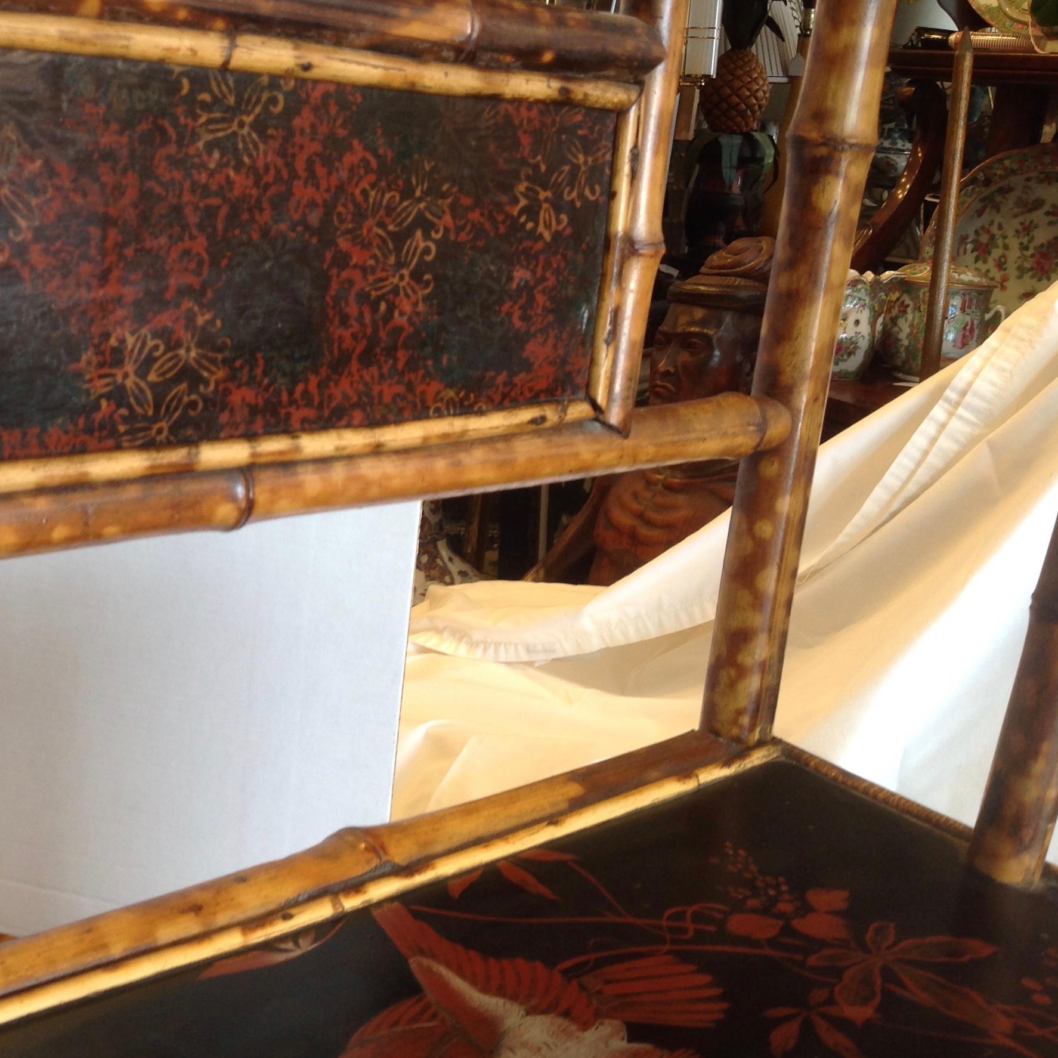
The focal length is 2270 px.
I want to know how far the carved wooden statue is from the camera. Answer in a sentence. In camera coordinates, the carved wooden statue has a depth of 6.6 feet.
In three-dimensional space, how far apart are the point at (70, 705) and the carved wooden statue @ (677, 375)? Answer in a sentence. The vector from the point at (70, 705) to the carved wooden statue @ (677, 375) has a length of 2.4 feet.
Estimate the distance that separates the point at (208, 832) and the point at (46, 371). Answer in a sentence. The Euclidean distance from the point at (208, 832) to the point at (46, 371) measures 2.1 feet.
